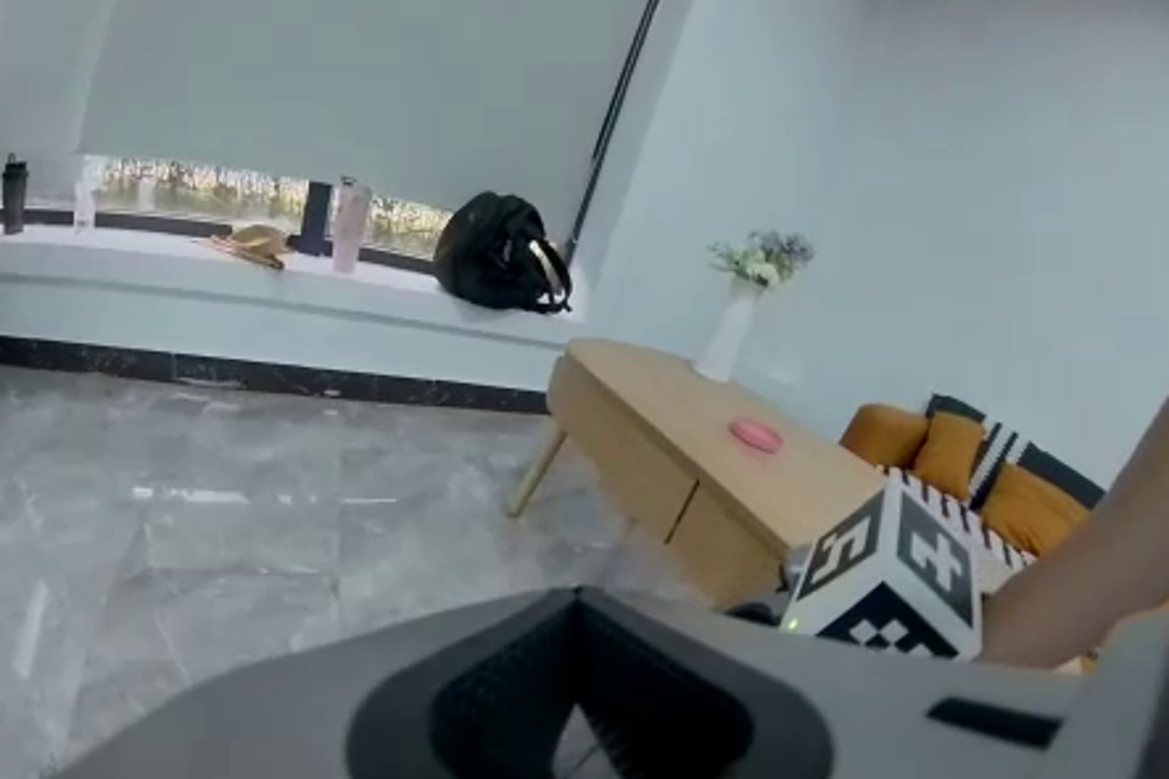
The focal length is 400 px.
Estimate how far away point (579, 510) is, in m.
1.025
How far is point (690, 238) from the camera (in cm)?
139.6
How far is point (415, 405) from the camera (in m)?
1.261
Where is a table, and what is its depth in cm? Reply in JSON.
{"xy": [687, 437], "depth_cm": 50.0}
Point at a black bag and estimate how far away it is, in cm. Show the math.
Pixel: (500, 254)
Edges: (500, 310), (508, 194)
Size in pixels = √((508 − 500)² + (310 − 194)²) = 116 px
Actual size ≈ 33.7 cm
Depth = focal length × actual size ÷ size in pixels = 400 × 33.7 ÷ 116 = 116.2 cm
